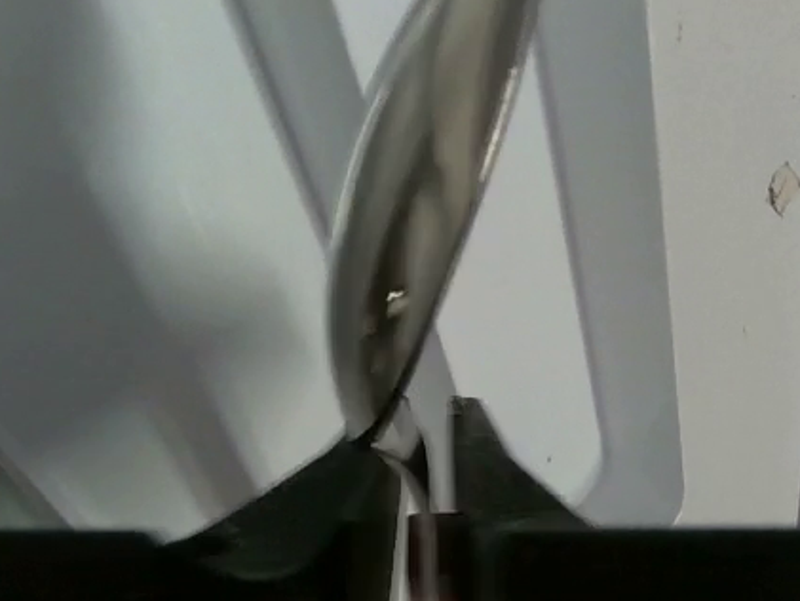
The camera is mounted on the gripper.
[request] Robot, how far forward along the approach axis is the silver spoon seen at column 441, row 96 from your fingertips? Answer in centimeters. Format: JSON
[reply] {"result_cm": 0.7}
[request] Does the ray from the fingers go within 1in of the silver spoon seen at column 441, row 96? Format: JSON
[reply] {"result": false}
